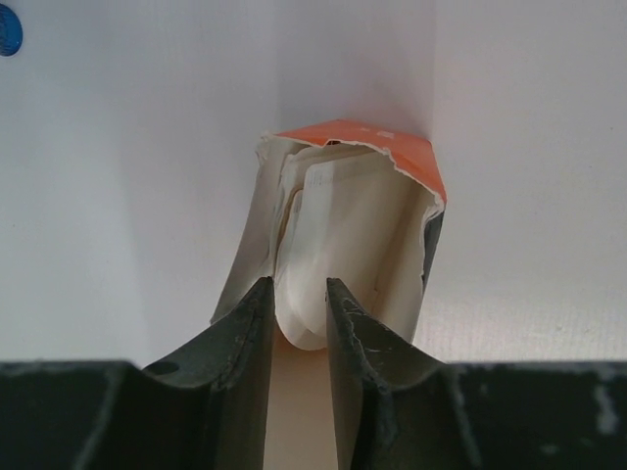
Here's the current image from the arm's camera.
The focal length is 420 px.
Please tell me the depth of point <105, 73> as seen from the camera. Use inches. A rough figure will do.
10 in

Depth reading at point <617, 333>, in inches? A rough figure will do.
9 in

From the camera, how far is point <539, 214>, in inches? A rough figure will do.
9 in

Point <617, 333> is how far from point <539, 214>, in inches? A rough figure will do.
3 in

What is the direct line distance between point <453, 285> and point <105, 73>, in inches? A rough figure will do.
10 in

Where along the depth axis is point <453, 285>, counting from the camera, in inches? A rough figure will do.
10 in

